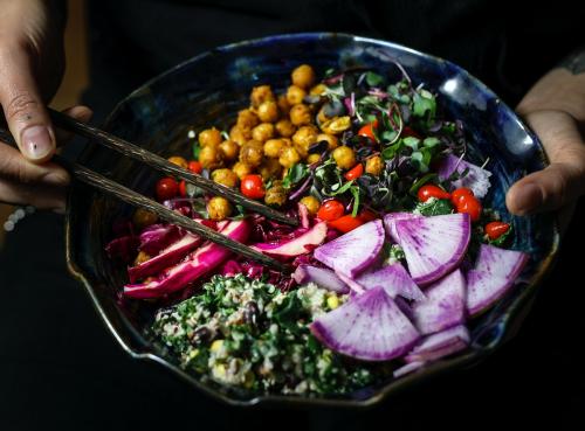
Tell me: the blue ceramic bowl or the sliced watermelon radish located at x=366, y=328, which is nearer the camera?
The sliced watermelon radish is closer.
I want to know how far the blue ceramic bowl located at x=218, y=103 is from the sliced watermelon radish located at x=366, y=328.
It's about 0.192 m.
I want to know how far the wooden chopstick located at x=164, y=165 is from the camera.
Somewhere near 0.471 m.
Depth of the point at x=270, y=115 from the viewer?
The camera is 0.532 m from the point at x=270, y=115.
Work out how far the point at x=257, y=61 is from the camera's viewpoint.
Somewhere near 0.540 m.
